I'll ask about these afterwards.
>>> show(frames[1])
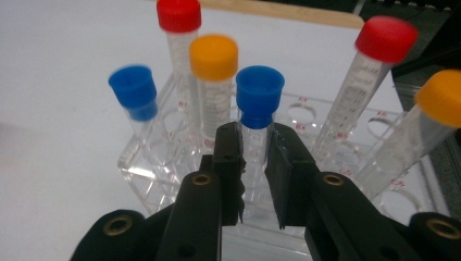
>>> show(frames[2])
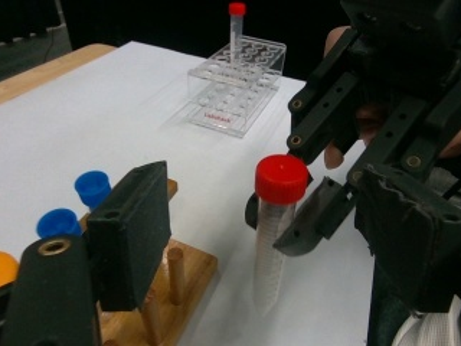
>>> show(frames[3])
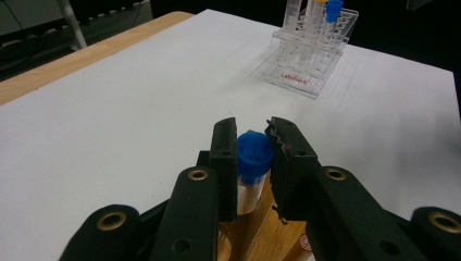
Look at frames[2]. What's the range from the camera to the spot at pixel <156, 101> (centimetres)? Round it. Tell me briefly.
46 cm.

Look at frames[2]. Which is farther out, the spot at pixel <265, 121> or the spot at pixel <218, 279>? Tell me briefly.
Looks like the spot at pixel <265, 121>.

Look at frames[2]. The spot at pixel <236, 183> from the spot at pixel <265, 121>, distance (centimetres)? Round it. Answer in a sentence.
It's about 14 cm.

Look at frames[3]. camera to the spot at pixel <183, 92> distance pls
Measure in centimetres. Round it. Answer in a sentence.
The depth is 32 cm.

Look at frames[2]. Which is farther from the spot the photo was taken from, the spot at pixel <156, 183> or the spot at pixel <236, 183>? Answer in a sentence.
The spot at pixel <236, 183> is further away.

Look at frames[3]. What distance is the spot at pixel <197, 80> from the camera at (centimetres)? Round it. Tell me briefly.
35 cm from the camera.

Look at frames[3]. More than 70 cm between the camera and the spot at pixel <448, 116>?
No

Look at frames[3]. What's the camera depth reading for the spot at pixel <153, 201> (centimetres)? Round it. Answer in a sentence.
The depth is 21 cm.

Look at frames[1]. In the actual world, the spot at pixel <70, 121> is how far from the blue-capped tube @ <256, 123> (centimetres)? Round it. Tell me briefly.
Roughly 22 cm in a straight line.

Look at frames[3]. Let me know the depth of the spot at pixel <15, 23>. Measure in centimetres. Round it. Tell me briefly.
Roughly 129 cm.

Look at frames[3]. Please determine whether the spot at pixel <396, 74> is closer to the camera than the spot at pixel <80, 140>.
No

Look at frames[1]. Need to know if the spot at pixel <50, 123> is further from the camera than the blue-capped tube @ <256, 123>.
Yes

